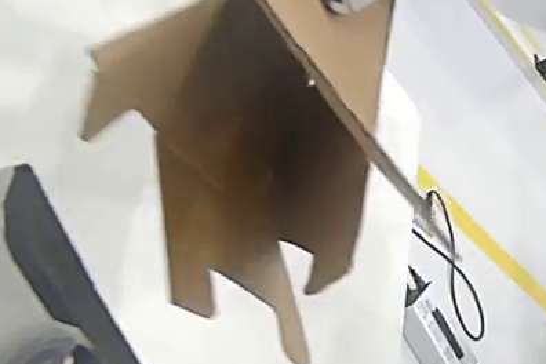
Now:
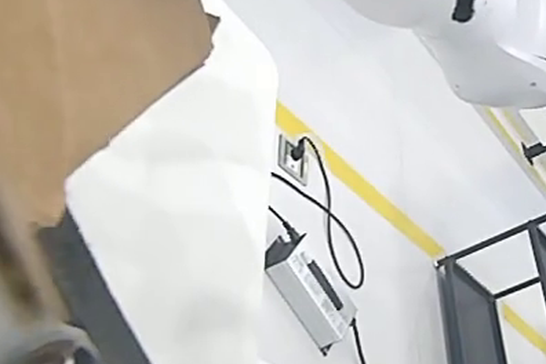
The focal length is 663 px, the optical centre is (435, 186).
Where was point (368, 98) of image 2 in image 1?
[495, 156]
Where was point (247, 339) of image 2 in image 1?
[389, 354]
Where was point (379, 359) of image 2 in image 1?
out of view
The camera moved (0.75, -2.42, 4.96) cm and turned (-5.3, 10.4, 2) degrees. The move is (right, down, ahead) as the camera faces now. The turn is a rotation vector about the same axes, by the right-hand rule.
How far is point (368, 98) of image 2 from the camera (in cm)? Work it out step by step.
In image 1: (495, 156)
Lens distortion: small
Without the rotation = (495, 156) rotated by (5.3, -10.4, -2) degrees = (372, 94)
Parallax in x = 372 - 368 = 4 px, too small to triangulate
Depth by eye ≈ 253.2 cm
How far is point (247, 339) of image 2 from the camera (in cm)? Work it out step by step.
In image 1: (389, 354)
Lens distortion: small
Without the rotation = (389, 354) rotated by (5.3, -10.4, -2) degrees = (272, 297)
Parallax in y = 297 - 339 = -42 px
Pixels from centre = 297 - 186 = 111 px
Depth = (focal length · move down - pixels from centre · move ahead) / parallax = (663 · (-2.42) - 111 · 4.96) / (-42) = (-1604.46 - 550.56) / (-42) = -2155.02 / (-42) = 51.3 cm
